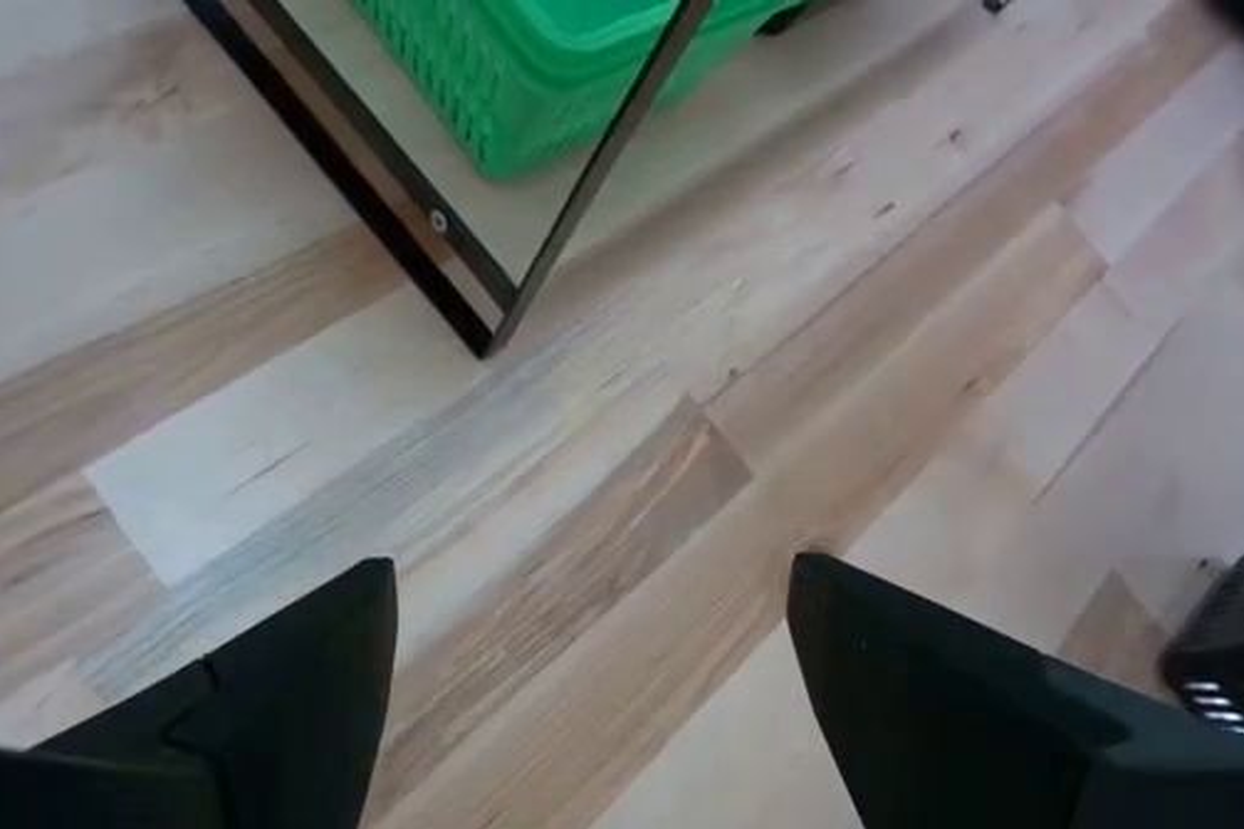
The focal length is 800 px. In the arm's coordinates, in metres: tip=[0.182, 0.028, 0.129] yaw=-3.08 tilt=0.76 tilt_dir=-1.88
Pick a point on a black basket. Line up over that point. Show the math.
Black basket: pixel (1235, 654)
Where the gripper would land: (395, 677)
Gap right in the image ≈ 0.312 m
Gap up in the image ≈ 0.013 m
Image right, in the arm's axes = (cos(yaw), sin(yaw)) = (cos(-3.08), sin(-3.08)) = (-0.998, -0.062)
Image up, in the arm's axes = (-sin(yaw), cos(yaw)) = (0.062, -0.998)
Move = gap right × image right + gap up × image up = 0.312 × (-0.998, -0.062) + 0.013 × (0.062, -0.998) = (-0.311, -0.032) m
Target = tip + move = (0.182, 0.028) + (-0.311, -0.032) = (-0.129, -0.004) m
Length of the move = √((-0.311)² + (-0.032)²) = 0.313 m
Lined up before moving (within 0.02 m)? 0.313 ≥ 0.02, so no
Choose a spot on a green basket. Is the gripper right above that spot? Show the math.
Green basket: pixel (525, 65)
Where the gripper would land: (395, 677)
Gap right in the image ≈ 0.006 m
Gap up in the image ≈ 0.138 m
Image right, in the arm's axes = (cos(yaw), sin(yaw)) = (cos(-3.08), sin(-3.08)) = (-0.998, -0.062)
Image up, in the arm's axes = (-sin(yaw), cos(yaw)) = (0.062, -0.998)
Move = gap right × image right + gap up × image up = 0.006 × (-0.998, -0.062) + 0.138 × (0.062, -0.998) = (0.003, -0.138) m
Target = tip + move = (0.182, 0.028) + (0.003, -0.138) = (0.185, -0.110) m
Length of the move = √(0.003² + (-0.138)²) = 0.138 m
Lined up (within 0.02 m)? 0.138 ≥ 0.02, so no
